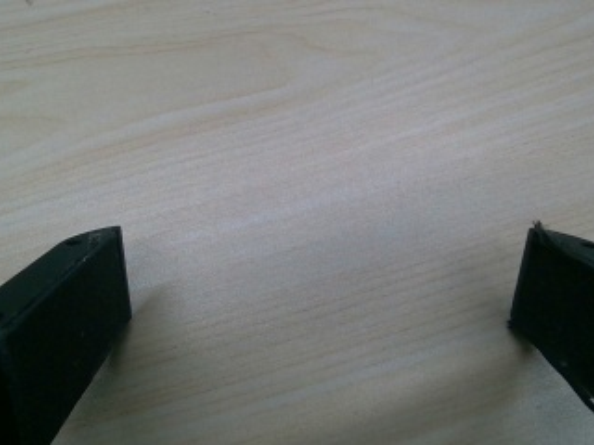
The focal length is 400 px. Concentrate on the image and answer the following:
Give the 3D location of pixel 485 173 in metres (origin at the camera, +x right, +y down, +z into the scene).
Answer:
(0.054, -0.014, 0.117)

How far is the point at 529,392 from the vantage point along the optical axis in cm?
9.0

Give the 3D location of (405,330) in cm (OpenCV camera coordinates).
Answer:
(2.6, 2.6, 9.7)

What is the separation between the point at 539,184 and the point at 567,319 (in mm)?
57

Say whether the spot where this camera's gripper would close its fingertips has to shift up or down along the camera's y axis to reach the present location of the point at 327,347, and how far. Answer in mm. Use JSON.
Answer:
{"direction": "down", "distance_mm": 22}

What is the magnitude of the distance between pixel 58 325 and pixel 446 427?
3.12 inches

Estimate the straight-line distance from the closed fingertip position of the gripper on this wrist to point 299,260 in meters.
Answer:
0.011

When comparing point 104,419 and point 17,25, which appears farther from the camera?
point 17,25

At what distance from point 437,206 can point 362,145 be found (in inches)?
1.11

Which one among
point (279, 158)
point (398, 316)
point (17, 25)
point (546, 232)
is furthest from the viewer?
point (17, 25)

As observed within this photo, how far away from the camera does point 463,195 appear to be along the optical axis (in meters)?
0.114

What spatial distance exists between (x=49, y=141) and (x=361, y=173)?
9.6cm

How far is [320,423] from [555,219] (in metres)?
0.082

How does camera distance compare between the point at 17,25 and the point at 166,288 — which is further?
the point at 17,25

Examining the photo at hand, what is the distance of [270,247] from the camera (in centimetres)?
10.6

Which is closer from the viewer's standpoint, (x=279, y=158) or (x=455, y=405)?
(x=455, y=405)

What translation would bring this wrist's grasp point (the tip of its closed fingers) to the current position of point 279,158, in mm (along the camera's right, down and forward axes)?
(-11, -26, 5)

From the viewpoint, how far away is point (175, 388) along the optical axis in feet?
0.295

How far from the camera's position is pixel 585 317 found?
0.067 m

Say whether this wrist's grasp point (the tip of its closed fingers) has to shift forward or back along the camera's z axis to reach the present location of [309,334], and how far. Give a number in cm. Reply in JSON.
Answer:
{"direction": "back", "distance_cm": 1.8}

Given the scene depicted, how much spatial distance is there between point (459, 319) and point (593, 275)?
3.6cm

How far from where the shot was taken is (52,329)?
0.063 m

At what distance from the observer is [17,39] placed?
142 millimetres

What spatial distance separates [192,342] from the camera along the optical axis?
9.5 cm

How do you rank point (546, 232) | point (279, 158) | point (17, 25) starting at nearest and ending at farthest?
point (546, 232) < point (279, 158) < point (17, 25)

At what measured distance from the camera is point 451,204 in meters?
0.112

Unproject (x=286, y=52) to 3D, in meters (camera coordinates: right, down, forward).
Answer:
(-0.004, -0.059, 0.140)
